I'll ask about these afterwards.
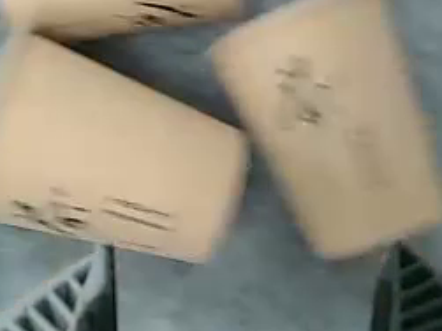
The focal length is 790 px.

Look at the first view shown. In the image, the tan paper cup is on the right.
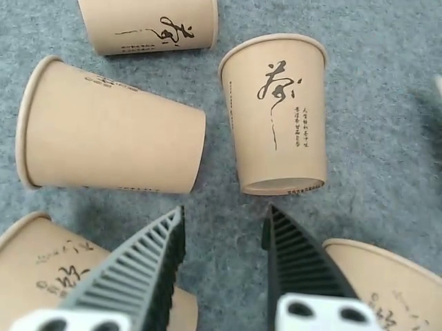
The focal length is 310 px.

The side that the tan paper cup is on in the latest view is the left.
